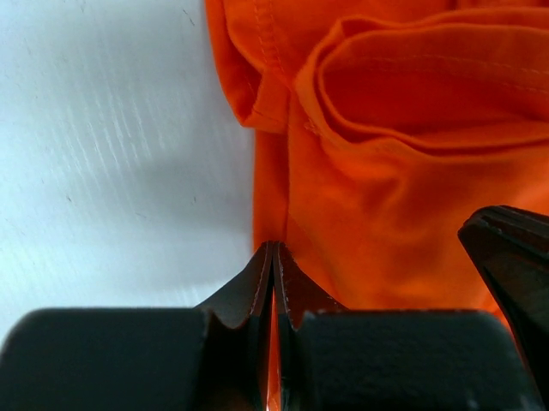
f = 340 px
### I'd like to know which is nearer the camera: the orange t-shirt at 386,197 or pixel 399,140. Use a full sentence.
Comparing the orange t-shirt at 386,197 and pixel 399,140, the smaller distance from the camera belongs to pixel 399,140.

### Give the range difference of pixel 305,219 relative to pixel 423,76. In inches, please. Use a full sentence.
Compared with pixel 423,76, pixel 305,219 is farther from the lens by 1.1 inches.

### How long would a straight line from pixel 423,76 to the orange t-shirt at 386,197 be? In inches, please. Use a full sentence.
Going straight from pixel 423,76 to the orange t-shirt at 386,197 covers 1.8 inches.

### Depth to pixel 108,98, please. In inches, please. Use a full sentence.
Relative to the camera, pixel 108,98 sits at a depth of 5.2 inches.

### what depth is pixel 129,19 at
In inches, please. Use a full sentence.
The camera is separated from pixel 129,19 by 4.9 inches.

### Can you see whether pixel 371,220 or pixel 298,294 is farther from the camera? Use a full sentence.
Seen from the camera, of pixel 371,220 and pixel 298,294 the further one is pixel 371,220.

